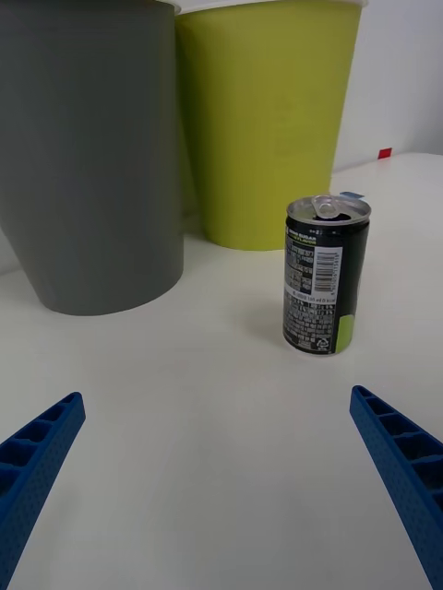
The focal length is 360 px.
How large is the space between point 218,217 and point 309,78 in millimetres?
164

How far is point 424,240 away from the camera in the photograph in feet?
1.357

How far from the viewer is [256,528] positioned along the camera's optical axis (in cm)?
16.6

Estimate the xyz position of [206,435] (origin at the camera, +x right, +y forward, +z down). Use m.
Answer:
(-0.008, 0.212, 0.082)

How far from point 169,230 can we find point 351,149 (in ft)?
1.679

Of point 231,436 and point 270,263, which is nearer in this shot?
point 231,436

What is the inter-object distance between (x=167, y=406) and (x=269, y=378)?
0.231 feet

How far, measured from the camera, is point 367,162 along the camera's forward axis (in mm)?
733

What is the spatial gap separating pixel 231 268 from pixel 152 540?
272mm

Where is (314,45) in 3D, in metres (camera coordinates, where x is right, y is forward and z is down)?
(0.080, 0.305, -0.213)

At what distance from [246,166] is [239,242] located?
0.091 m

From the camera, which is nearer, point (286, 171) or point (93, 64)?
point (93, 64)

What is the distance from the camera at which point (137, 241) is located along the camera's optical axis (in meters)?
0.313

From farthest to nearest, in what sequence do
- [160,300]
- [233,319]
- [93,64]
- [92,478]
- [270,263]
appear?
[270,263] > [160,300] > [233,319] > [93,64] > [92,478]

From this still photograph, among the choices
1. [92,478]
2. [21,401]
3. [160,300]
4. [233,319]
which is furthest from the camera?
[160,300]

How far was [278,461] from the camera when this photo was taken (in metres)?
0.195

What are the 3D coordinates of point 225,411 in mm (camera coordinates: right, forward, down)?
(3, 227, 72)

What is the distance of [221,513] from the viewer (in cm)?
17.4

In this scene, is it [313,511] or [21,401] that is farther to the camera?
[21,401]

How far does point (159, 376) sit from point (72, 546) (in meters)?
0.112

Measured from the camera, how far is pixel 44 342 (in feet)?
1.005

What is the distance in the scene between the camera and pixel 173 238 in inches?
13.74

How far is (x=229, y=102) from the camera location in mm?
332
